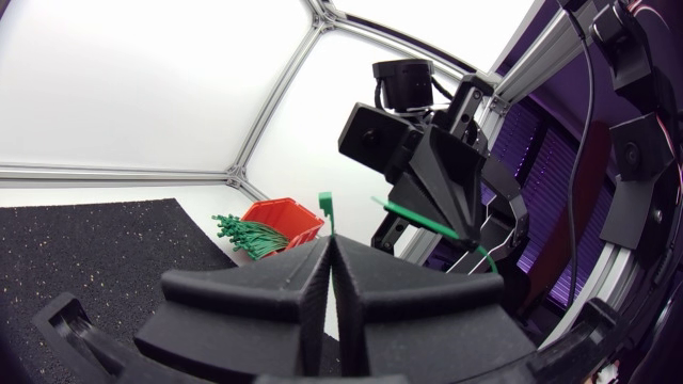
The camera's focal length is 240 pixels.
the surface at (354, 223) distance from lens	82 cm
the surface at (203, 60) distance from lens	55 cm
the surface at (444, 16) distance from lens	50 cm
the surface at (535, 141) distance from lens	197 cm
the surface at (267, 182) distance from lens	92 cm
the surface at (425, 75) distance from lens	22 cm
